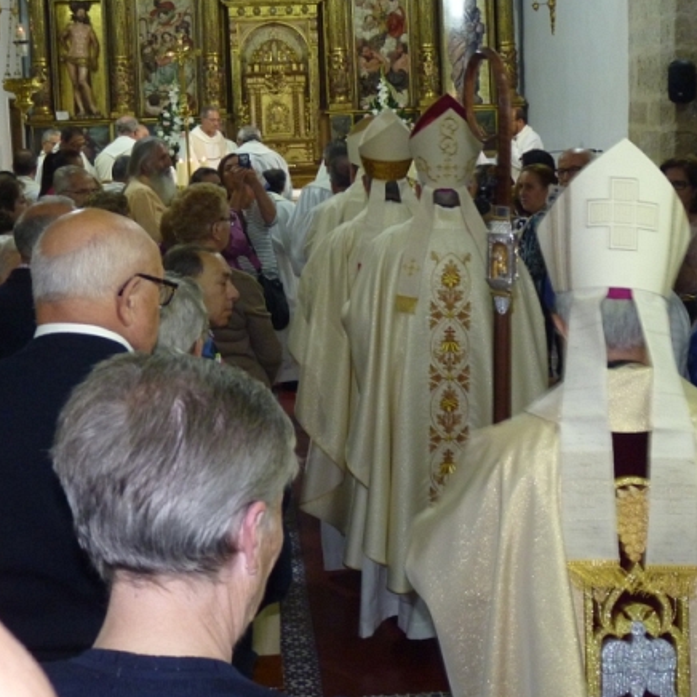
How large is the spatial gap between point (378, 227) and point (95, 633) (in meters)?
4.10

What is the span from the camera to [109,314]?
9.30ft

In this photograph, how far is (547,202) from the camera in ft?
25.6

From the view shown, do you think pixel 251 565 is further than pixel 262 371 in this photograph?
No

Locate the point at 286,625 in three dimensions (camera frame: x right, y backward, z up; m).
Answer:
(-0.24, -5.58, -1.07)

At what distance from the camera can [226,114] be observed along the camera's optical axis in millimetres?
19535

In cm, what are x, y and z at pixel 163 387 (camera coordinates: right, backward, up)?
(-22, -172, -5)

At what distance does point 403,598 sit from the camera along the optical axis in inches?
212

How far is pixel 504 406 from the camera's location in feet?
15.2

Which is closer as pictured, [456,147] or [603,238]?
[603,238]

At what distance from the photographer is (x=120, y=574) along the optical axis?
166 cm

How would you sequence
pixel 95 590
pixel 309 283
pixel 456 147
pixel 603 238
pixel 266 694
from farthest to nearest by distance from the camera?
1. pixel 309 283
2. pixel 456 147
3. pixel 603 238
4. pixel 95 590
5. pixel 266 694

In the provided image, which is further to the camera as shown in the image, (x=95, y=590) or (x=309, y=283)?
(x=309, y=283)

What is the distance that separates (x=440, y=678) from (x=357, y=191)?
3666 millimetres

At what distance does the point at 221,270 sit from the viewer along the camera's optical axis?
4452 millimetres

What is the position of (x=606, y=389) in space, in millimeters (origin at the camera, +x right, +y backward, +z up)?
(519, -2888, -82)

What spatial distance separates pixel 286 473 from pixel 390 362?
3.69 m

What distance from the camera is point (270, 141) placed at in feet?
64.7

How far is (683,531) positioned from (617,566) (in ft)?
0.53

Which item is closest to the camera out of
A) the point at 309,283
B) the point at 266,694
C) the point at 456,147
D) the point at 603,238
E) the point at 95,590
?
the point at 266,694

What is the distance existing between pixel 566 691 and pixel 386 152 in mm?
3742

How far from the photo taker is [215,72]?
19440 millimetres

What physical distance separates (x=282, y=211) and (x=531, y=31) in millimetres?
10112
